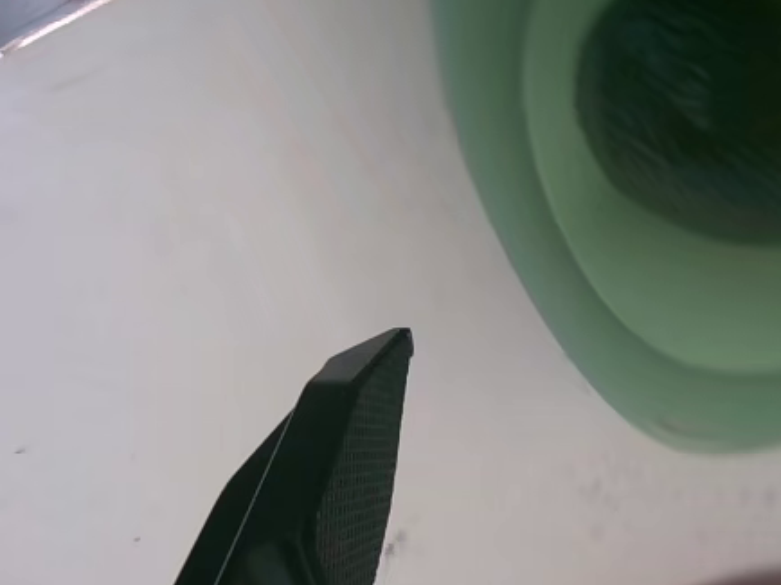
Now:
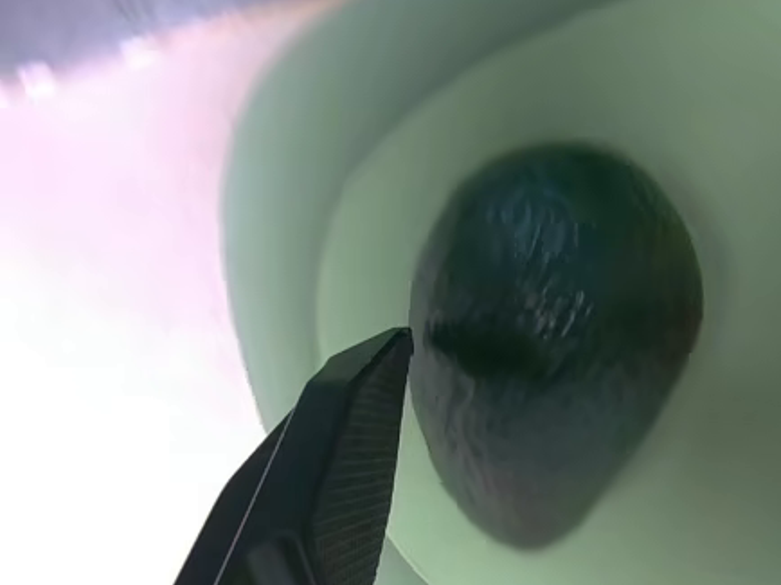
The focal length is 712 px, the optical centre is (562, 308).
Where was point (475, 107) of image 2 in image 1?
out of view
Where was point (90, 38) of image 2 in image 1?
out of view
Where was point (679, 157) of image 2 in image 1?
out of view
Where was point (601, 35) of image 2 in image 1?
out of view
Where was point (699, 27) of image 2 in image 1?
out of view
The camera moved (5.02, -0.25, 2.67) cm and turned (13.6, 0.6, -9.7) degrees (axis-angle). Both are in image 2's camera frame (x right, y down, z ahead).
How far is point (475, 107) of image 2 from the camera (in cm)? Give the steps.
Match in image 1: out of view, so can't triangulate
Estimated depth ≈ 16.7 cm
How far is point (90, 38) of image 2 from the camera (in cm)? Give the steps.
Match in image 1: out of view, so can't triangulate
Estimated depth ≈ 16.1 cm
